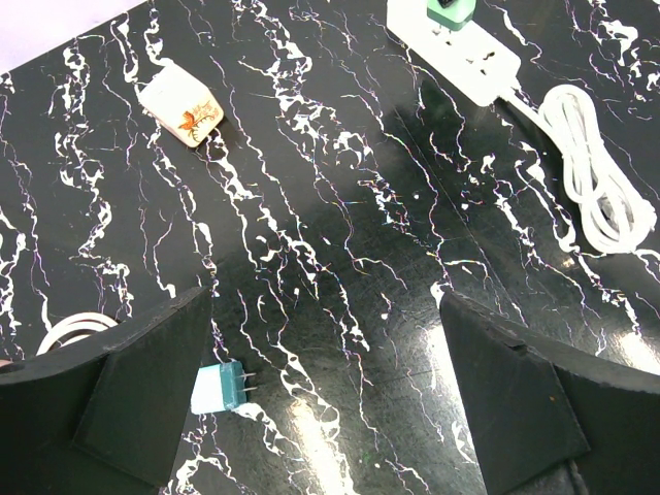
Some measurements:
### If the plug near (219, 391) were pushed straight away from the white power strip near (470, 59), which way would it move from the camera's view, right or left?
left

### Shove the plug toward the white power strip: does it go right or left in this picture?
right

